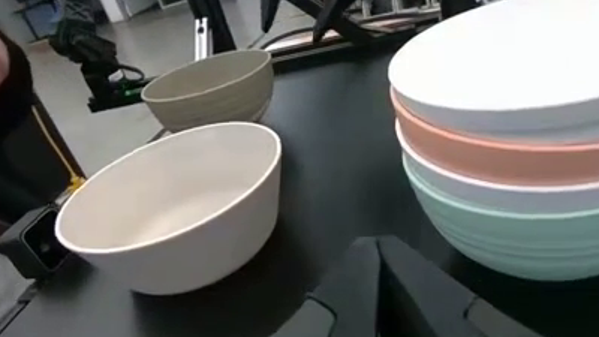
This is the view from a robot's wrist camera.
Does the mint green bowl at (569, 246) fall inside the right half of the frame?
yes

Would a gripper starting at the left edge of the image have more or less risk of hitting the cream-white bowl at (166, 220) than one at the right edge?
more

